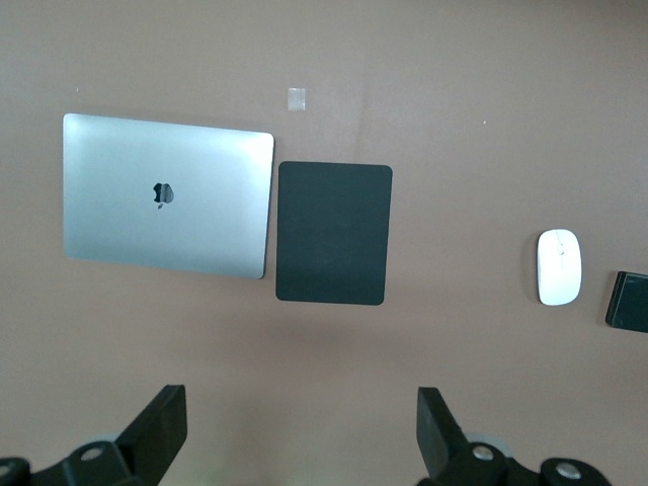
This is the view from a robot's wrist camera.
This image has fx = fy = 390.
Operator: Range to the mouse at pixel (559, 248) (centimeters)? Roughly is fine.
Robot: 55 cm
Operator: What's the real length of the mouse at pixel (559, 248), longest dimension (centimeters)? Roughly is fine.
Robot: 11 cm
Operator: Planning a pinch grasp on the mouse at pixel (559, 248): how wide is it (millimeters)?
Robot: 62 mm
